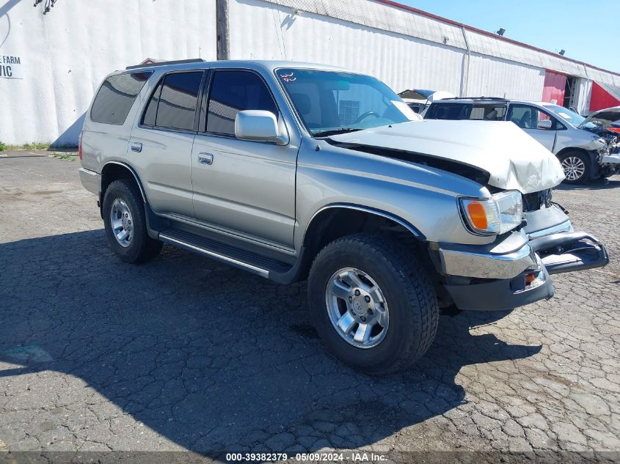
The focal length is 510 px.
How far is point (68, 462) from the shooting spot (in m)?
2.52

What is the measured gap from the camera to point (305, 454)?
2.61 meters

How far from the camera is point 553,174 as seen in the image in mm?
3729

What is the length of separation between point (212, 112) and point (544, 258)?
2.88m

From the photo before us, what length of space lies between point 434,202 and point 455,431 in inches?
50.4

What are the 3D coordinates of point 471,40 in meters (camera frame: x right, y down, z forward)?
(8.60, -10.21, 27.25)

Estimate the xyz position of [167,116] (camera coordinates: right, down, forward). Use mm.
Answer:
(-1341, -1085, 4816)

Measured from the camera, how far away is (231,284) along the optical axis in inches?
193

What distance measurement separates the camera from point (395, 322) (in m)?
3.08

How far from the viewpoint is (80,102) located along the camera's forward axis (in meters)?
15.8

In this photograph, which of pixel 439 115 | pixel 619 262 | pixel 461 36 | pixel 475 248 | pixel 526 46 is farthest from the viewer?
pixel 526 46

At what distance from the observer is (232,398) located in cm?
308

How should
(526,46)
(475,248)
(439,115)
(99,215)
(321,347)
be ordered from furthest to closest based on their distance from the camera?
(526,46)
(439,115)
(99,215)
(321,347)
(475,248)

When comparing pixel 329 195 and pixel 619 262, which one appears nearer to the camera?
pixel 329 195

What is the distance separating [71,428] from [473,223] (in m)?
2.50

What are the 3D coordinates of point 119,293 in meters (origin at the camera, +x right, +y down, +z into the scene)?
(-1.73, 0.56, 4.65)

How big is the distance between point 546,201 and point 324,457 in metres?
2.62

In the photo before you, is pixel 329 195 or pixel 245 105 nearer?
pixel 329 195

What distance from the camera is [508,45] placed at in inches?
1183

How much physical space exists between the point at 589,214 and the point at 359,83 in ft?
18.2

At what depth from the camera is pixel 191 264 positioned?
5.45 m

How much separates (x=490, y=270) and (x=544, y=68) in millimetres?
35329

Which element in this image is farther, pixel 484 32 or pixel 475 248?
pixel 484 32
